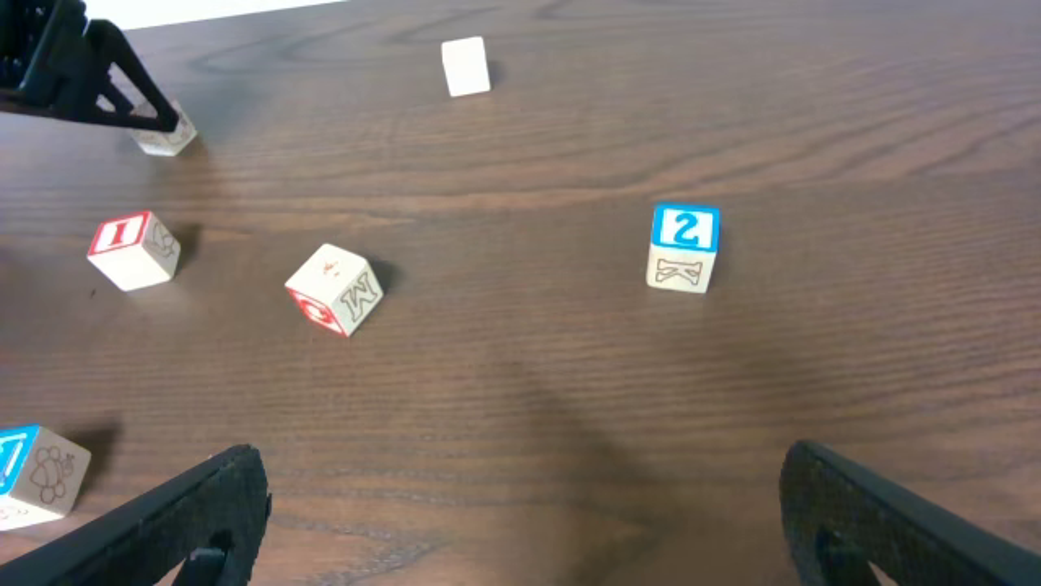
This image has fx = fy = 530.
After exchanging the two side halves of this picture, would the right half contain the block located at (334, 285)?
a: yes
b: no
a: yes
With image rows numbered from the top starting at zero, is the row number of the block located at (334, 285) larger than that of the plain pale cube located at (464, 57)?
a: yes
b: no
a: yes
Scanning the photo bottom row first and moving up, which gets encountered later, the block located at (334, 285) or the plain pale cube located at (464, 57)?
a: the plain pale cube
b: the block
a: the plain pale cube
To get the block located at (334, 285) more centred, should the arm rotate the camera a bit left?
a: yes
b: no
a: yes
